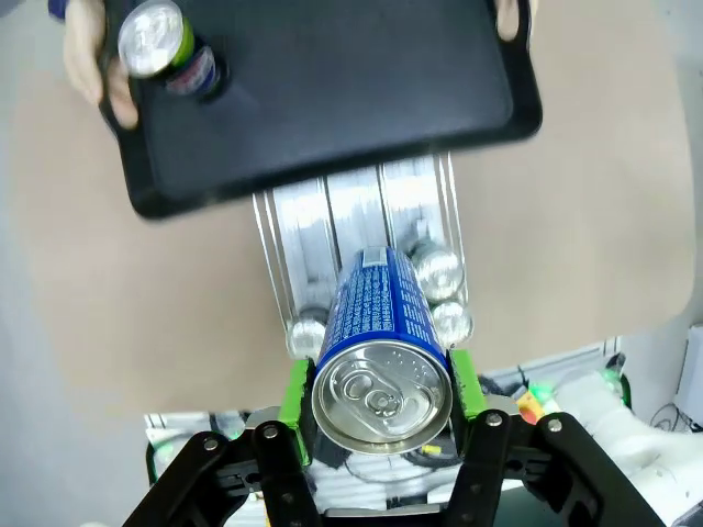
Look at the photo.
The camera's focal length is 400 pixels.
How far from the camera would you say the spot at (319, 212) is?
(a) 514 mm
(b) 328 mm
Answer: a
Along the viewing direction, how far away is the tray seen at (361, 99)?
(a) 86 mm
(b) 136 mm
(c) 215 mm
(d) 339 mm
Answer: d
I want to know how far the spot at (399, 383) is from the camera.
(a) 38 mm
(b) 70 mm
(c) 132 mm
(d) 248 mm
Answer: c
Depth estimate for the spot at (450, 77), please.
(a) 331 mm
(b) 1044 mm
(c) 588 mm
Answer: a
